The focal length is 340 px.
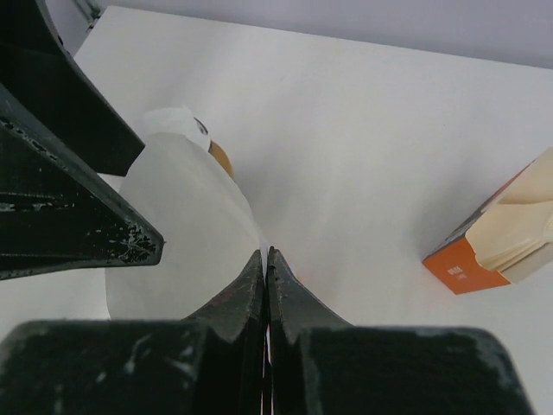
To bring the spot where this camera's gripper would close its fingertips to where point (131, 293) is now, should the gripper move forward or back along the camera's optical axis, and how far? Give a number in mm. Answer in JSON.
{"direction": "forward", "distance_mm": 20}

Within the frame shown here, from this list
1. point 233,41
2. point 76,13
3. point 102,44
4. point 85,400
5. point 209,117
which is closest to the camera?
point 85,400

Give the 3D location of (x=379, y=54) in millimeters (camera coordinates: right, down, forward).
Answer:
(172, -259, 558)

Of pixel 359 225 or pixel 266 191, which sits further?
pixel 266 191

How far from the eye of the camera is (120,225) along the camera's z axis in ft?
0.381

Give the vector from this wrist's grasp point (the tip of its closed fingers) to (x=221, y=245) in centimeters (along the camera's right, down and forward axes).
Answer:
(-2.3, -0.2, 1.9)

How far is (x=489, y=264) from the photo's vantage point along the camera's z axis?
13.75 inches

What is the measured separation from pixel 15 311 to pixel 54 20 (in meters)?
0.566

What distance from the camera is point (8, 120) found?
88 millimetres

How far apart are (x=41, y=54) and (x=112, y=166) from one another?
0.203 ft

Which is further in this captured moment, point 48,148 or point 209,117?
point 209,117

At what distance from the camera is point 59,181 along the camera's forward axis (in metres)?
0.103

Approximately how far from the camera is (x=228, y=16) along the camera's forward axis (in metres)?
0.632

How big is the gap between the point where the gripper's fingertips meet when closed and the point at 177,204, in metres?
0.053

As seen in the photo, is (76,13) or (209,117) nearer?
(209,117)

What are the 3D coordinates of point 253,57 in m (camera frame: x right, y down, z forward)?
(-0.040, -0.269, 0.595)

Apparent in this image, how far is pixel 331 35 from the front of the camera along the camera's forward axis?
592 mm

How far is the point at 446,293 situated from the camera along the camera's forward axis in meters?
0.412

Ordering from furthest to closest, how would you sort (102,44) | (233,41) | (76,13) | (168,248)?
(76,13) → (102,44) → (233,41) → (168,248)

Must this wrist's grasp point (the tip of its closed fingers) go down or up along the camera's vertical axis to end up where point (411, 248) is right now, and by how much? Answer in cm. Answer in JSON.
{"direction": "down", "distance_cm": 2.9}

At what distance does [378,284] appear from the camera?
42.7cm

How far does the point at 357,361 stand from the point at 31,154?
0.348 feet

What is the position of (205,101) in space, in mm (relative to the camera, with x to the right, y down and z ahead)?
(-121, -185, 574)

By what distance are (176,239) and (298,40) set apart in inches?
21.19

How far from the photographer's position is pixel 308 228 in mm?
467

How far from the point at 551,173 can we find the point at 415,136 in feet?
0.605

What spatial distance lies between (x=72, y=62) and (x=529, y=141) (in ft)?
1.788
